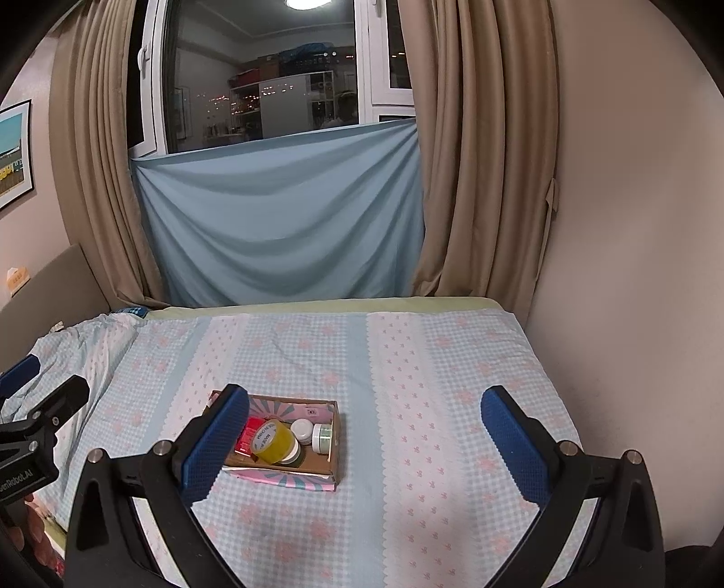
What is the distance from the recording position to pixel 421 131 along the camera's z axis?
27.81 inches

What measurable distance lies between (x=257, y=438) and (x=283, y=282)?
81.5cm

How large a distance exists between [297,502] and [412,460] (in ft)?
0.873

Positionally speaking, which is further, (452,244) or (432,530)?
(452,244)

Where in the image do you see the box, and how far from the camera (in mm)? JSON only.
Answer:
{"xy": [290, 475], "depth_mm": 447}

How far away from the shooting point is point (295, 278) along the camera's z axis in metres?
1.204

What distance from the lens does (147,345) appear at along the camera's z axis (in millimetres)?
813

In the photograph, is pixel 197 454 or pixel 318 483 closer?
pixel 197 454

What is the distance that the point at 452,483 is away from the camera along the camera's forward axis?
47.8cm

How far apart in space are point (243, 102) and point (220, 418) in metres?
1.158

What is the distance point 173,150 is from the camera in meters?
0.848

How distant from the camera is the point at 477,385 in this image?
2.235 ft

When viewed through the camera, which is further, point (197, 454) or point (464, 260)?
point (464, 260)

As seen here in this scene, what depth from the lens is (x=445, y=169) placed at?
732 mm

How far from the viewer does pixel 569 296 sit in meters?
0.741

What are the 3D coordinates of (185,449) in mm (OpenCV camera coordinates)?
(-54, 44, 63)

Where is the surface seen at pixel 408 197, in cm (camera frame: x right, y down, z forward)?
(17.3, -42.5, 102.4)

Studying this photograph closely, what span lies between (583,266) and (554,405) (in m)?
0.430
